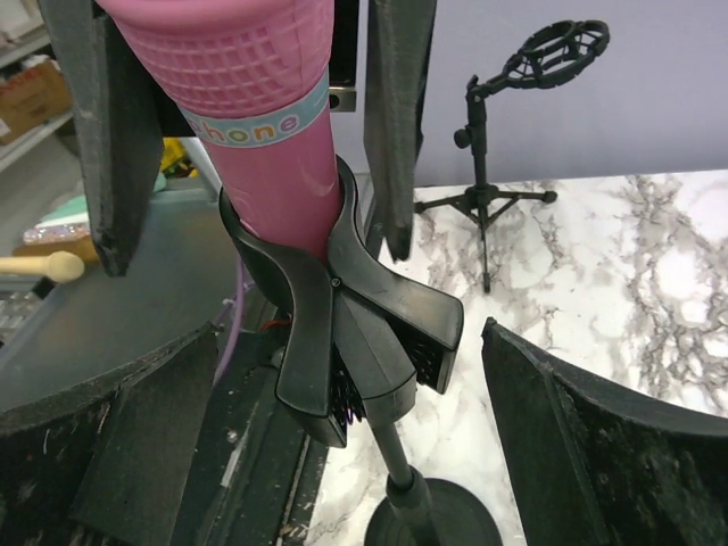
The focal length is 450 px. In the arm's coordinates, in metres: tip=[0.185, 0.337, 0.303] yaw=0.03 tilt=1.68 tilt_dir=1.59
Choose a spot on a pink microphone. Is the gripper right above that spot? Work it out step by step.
Pink microphone: at (241, 63)
Where the gripper would land: (348, 334)
Offset right in the image ≈ -0.001 m
Offset up in the image ≈ -0.008 m (as if seen from straight overhead; perspective puts the point's pixel above the landing spot)
Image right, in the arm's axes = (cos(yaw), sin(yaw)) = (cos(0.03), sin(0.03)) = (1.000, 0.030)
Image up, in the arm's axes = (-sin(yaw), cos(yaw)) = (-0.030, 1.000)
Move = offset right × image right + offset up × image up = -0.001 × (1.000, 0.030) + (-0.008) × (-0.030, 1.000) = (-0.001, -0.008) m
New position = tip + move = (0.185, 0.337) + (-0.001, -0.008) = (0.184, 0.329) m
Distance to move = √((-0.001)² + (-0.008)²) = 0.008 m
Lined up (within 0.02 m)? 0.008 < 0.02, so yes
